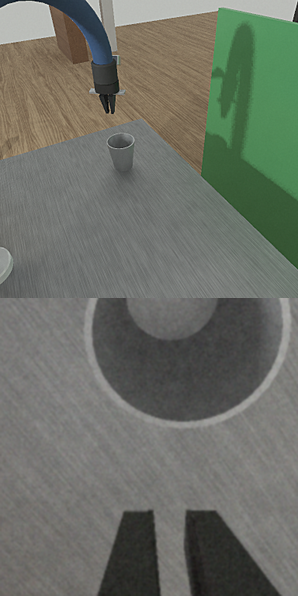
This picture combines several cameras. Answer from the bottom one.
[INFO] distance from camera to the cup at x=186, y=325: 28.6 cm
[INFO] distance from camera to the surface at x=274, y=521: 35.1 cm
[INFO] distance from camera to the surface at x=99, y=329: 21.3 cm
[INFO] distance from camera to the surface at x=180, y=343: 28.4 cm
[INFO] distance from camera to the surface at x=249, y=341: 23.1 cm
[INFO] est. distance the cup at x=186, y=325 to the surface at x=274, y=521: 14.8 cm
